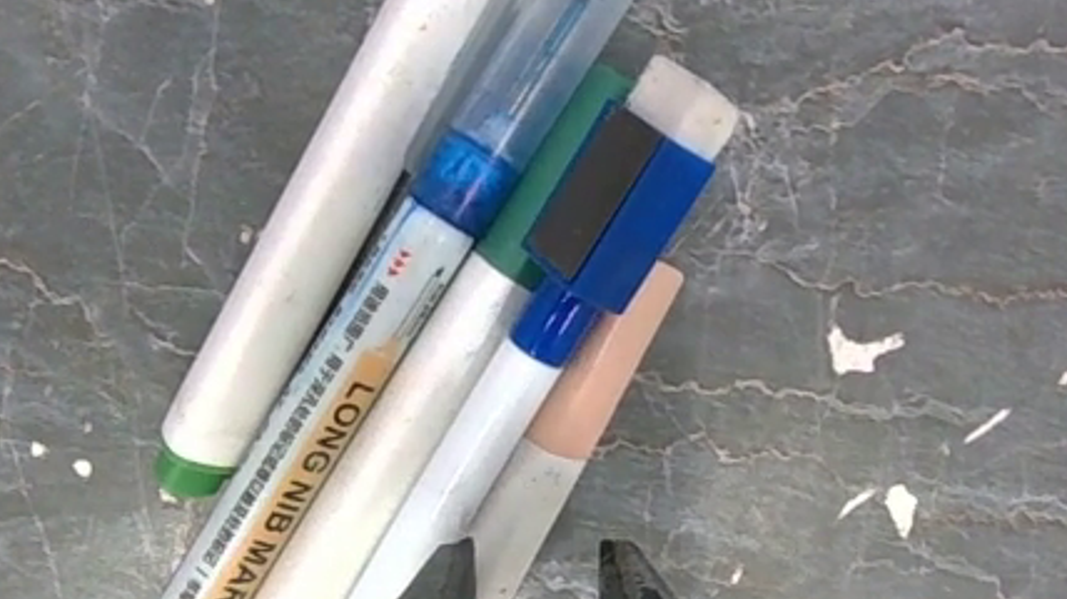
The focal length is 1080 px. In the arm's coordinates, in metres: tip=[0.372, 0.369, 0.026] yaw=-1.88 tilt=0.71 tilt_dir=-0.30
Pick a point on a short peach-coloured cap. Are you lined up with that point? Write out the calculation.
Short peach-coloured cap: at (574, 413)
Going straight down, the gripper lands at: (540, 541)
Gap right in the image ~ 0.004 m
Gap up in the image ~ 0.019 m
Image right, in the arm's axes = (cos(yaw), sin(yaw)) = (cos(-1.88), sin(-1.88)) = (-0.304, -0.953)
Image up, in the arm's axes = (-sin(yaw), cos(yaw)) = (0.953, -0.304)
Move = gap right * image right + gap up * image up = 0.004 * (-0.304, -0.953) + 0.019 * (0.953, -0.304) = (0.017, -0.010) m
Target = tip + move = (0.372, 0.369) + (0.017, -0.010) = (0.389, 0.359) m
Distance to move = sqrt(0.017**2 + (-0.010)**2) = 0.01972 m
Lined up (within 0.02 m)? 0.01972 < 0.02, so yes
